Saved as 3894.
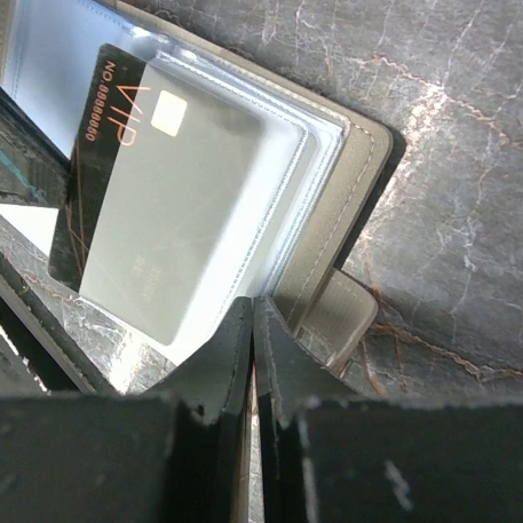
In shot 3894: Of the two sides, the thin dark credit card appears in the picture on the left.
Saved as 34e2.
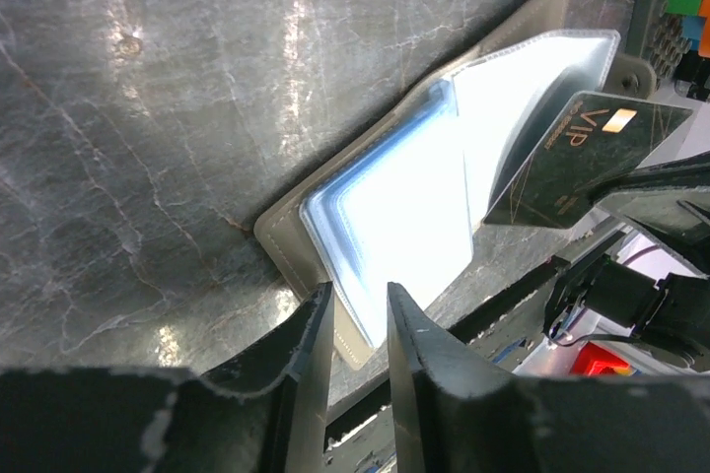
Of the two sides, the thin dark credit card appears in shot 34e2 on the right.
